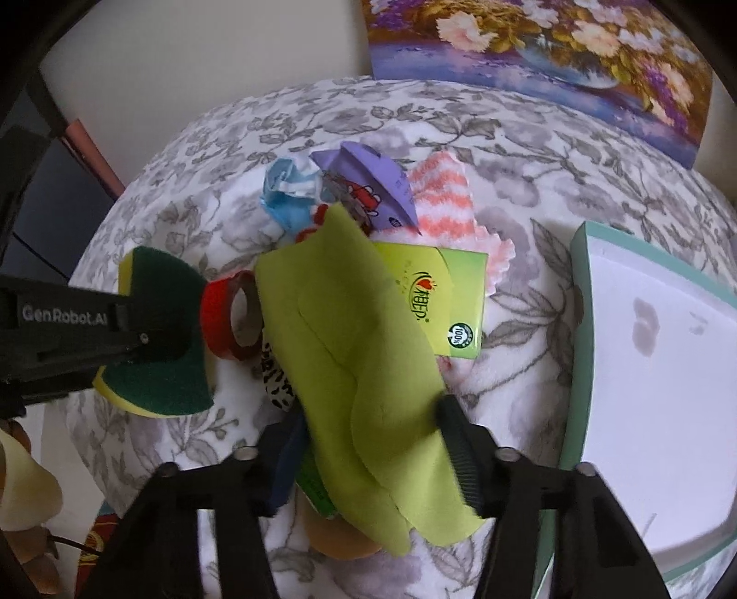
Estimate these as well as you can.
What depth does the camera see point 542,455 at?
12.2 cm.
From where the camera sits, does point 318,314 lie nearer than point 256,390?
Yes.
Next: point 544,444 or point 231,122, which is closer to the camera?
Point 544,444.
